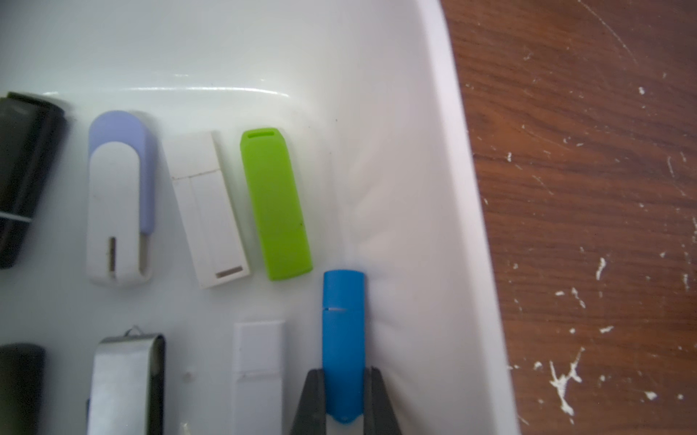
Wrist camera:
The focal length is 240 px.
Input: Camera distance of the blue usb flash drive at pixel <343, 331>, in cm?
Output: 8.6 centimetres
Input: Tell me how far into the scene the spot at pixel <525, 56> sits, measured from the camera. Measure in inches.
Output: 5.9 inches
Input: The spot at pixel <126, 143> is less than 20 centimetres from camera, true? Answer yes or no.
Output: Yes
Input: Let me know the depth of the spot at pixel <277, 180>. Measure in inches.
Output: 3.9 inches
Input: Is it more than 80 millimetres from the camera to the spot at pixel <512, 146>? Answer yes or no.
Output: Yes
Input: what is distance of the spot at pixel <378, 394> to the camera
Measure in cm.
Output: 7.6 centimetres
